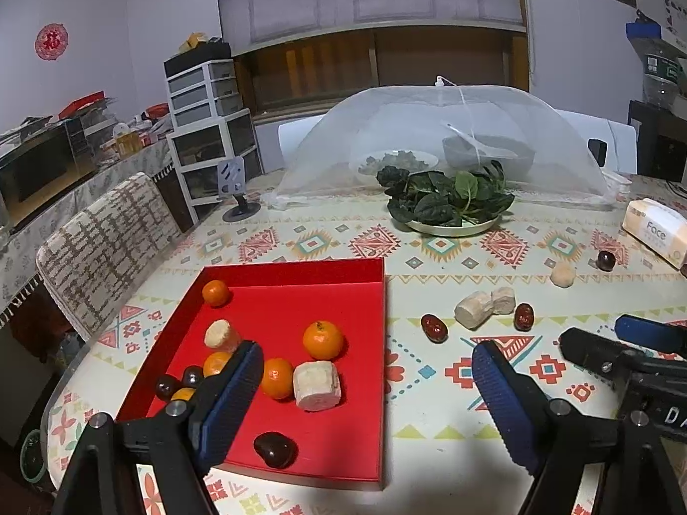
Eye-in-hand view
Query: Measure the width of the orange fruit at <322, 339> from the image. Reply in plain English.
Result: It measures about 0.036 m.
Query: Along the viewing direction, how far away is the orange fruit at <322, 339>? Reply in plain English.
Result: The orange fruit at <322, 339> sits about 0.256 m away.
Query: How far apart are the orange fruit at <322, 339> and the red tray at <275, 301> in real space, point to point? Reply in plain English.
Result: Estimated: 0.113 m.
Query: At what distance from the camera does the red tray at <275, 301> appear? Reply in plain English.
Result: About 0.344 m.
